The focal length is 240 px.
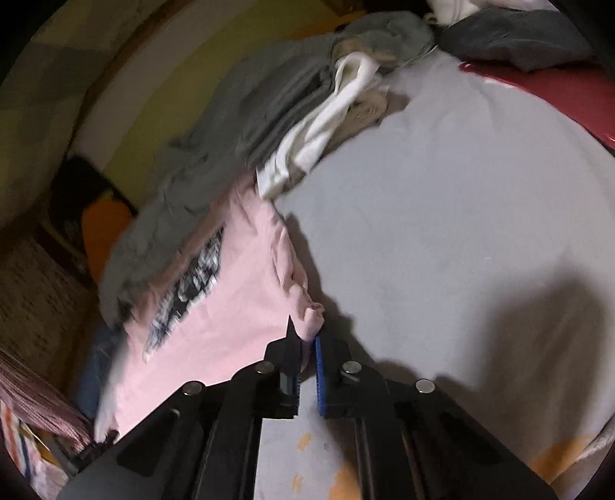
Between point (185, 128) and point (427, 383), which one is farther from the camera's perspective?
point (185, 128)

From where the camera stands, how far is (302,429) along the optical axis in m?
0.10

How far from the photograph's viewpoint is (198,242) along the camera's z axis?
45.0 cm

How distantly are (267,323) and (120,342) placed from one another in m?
0.80

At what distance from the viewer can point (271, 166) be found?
26.5 cm

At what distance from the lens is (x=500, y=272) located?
0.254 ft

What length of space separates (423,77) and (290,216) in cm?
23.9

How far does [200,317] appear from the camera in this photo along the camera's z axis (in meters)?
0.23

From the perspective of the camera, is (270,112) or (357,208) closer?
(357,208)

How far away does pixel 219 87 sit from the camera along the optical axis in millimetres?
691

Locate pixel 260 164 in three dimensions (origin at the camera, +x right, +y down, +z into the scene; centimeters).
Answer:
(-5.9, -12.0, 27.7)

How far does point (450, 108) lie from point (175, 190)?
695mm

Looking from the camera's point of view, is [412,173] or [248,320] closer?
[412,173]

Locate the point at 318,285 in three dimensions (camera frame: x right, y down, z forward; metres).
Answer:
(0.007, 0.016, 0.149)

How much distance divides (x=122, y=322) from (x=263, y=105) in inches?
36.94

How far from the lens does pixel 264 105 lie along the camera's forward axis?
0.790 ft

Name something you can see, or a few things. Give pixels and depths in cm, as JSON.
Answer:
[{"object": "crumpled grey blanket", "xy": [215, 162], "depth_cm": 51.6}, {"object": "folded white garment", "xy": [323, 115], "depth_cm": 21.5}]

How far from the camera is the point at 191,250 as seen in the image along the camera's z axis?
452 mm
